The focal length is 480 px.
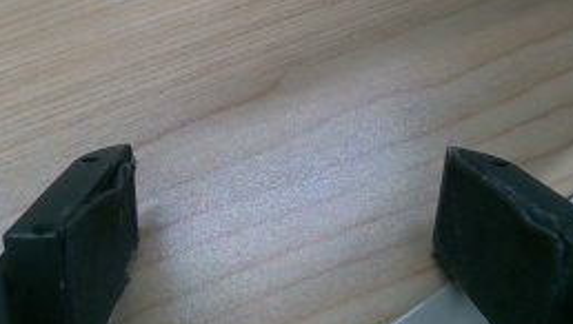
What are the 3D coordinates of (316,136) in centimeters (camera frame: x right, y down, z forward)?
(0.7, -0.6, 12.0)

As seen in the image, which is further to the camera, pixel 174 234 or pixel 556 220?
pixel 174 234

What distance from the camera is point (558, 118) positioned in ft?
0.423

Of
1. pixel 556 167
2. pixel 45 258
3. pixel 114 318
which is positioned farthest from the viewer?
pixel 556 167

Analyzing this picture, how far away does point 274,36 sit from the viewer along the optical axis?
0.444 feet

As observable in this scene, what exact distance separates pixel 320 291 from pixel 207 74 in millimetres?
63

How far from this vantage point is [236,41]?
0.133m

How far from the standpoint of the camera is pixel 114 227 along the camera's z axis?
3.10 inches

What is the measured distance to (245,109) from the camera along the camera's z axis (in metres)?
0.122

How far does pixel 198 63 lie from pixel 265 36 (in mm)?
21

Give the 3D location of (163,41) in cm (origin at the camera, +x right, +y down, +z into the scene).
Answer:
(-3.5, -3.4, 13.1)

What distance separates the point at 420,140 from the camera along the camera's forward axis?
0.401 ft

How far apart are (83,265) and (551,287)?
6.4 cm

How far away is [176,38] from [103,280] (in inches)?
3.11

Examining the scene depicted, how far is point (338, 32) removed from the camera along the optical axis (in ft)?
0.453

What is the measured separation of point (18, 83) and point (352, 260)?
9.5cm

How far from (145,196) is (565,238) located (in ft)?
0.265

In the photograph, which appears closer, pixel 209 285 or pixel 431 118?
pixel 209 285

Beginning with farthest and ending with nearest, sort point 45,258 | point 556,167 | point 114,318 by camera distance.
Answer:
point 556,167 > point 114,318 > point 45,258

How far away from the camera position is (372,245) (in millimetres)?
108

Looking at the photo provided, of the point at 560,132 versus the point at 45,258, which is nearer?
the point at 45,258

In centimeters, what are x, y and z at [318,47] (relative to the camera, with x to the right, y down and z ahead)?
(0.9, -3.2, 13.4)

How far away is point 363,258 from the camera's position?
0.106 meters
